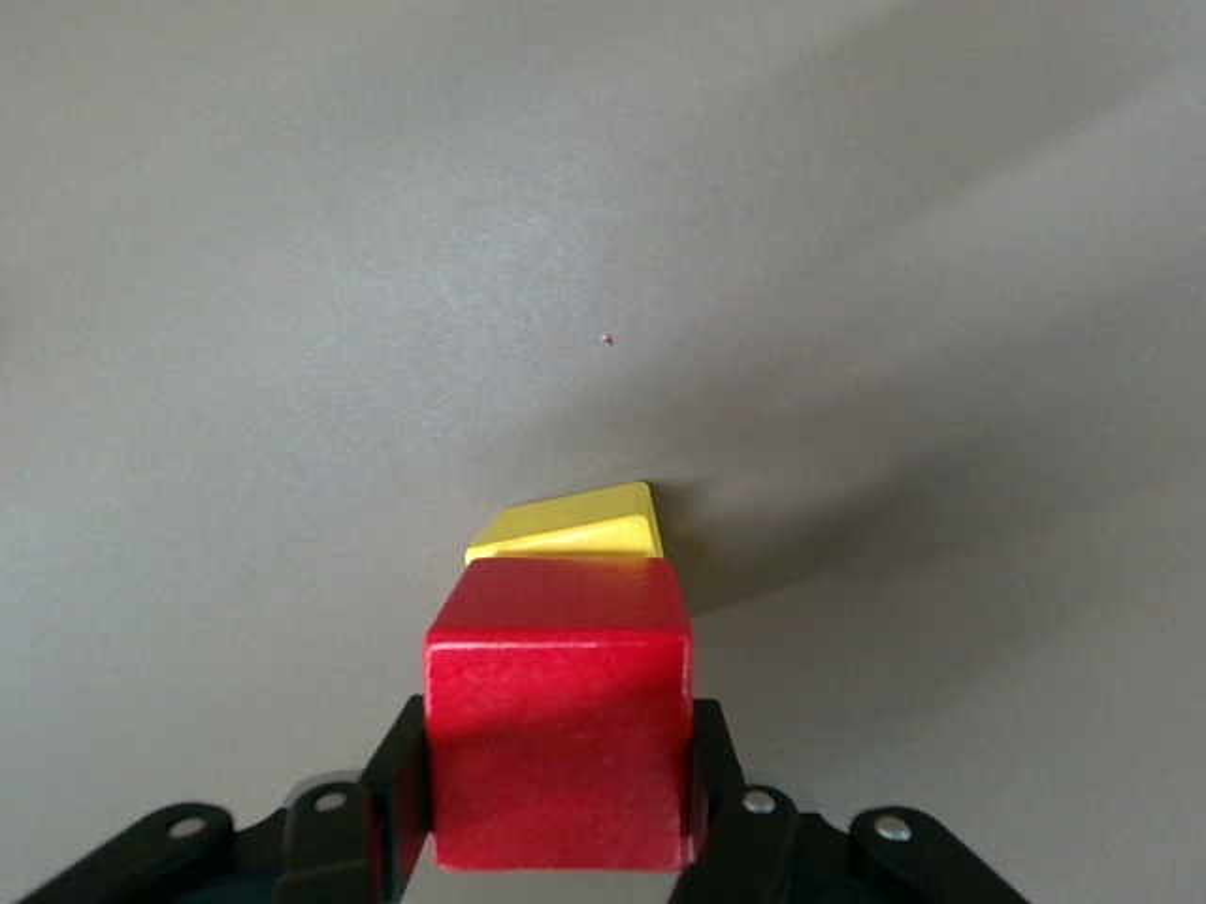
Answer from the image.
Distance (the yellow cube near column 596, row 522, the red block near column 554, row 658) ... 2.3 in
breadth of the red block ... 2.0 in
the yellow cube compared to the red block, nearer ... The red block
